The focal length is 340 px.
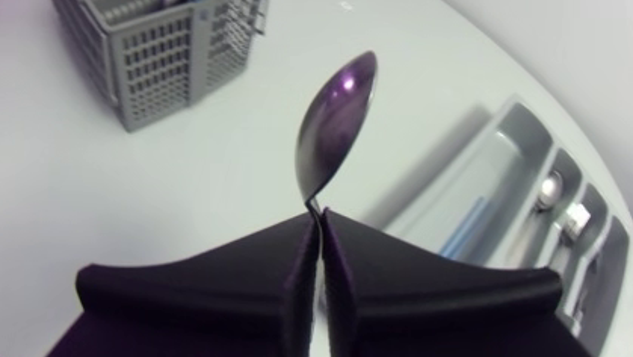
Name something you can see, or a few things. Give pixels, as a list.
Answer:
- spoon [337,121]
- organizer [518,182]

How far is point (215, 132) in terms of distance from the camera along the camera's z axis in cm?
30.0

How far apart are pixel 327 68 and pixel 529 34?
456 millimetres

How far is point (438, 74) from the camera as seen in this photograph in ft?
1.472

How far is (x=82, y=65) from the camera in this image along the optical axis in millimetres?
287

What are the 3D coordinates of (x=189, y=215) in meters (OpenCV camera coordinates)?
(-0.099, 0.031, 0.258)

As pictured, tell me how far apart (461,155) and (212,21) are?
24.9 cm

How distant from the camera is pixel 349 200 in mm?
306

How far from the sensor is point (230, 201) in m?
0.274

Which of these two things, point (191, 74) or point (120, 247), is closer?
point (120, 247)

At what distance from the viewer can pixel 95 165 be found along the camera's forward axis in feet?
0.816

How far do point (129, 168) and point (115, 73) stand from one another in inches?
3.31

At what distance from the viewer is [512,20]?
542 mm

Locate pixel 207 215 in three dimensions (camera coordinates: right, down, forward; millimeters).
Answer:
(-86, 31, 262)

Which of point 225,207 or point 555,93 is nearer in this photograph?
point 225,207

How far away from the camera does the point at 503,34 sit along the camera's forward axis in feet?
1.874

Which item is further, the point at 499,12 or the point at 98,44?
the point at 499,12

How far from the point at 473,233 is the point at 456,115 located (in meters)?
0.168
